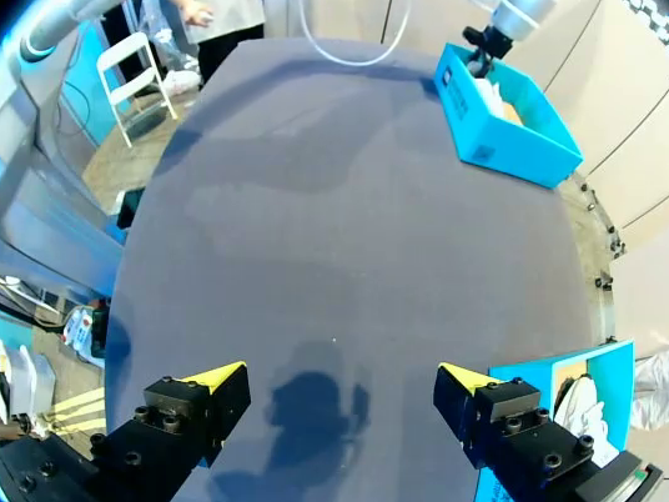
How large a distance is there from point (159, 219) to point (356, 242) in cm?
35.8

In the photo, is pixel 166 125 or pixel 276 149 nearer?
pixel 276 149

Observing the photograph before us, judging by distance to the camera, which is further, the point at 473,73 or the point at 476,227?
the point at 473,73

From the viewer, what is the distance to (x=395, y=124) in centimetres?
51.9

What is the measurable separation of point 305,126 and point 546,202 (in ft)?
1.909

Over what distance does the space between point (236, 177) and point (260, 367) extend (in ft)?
1.057

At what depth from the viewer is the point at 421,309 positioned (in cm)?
36.5

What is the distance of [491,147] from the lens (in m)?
0.435

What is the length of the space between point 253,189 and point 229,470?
452 millimetres

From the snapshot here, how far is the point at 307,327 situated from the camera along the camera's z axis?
34.8 cm

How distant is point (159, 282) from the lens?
1.175ft

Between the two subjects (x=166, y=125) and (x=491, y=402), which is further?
(x=166, y=125)

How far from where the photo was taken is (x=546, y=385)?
201 millimetres

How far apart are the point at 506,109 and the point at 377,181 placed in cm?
59.3

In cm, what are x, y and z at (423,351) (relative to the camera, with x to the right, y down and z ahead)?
(12.8, 14.2, 34.1)

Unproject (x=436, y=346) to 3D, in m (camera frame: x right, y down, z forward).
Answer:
(0.148, 0.137, 0.344)

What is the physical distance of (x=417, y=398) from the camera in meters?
0.313

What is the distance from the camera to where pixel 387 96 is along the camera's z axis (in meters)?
0.562

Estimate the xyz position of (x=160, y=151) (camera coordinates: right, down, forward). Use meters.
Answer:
(-1.222, -0.722, 1.460)

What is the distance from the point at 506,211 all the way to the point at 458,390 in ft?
1.608

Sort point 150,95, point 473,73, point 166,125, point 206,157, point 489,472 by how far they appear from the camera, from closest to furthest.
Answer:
1. point 489,472
2. point 206,157
3. point 473,73
4. point 166,125
5. point 150,95

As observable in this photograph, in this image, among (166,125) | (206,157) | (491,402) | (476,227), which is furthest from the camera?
(166,125)

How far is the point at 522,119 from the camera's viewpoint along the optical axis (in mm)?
587
